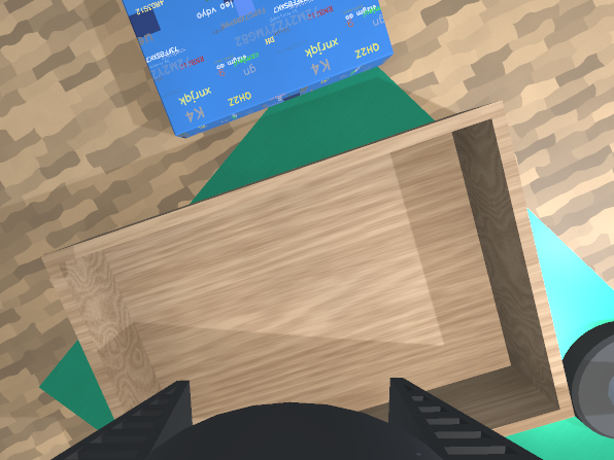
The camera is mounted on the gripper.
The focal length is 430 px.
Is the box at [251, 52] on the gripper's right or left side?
left
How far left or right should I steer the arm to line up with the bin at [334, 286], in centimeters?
right 3
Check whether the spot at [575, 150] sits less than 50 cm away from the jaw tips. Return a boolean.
True
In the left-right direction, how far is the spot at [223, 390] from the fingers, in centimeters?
left 5
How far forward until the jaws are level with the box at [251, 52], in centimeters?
15
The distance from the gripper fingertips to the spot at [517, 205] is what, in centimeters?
19
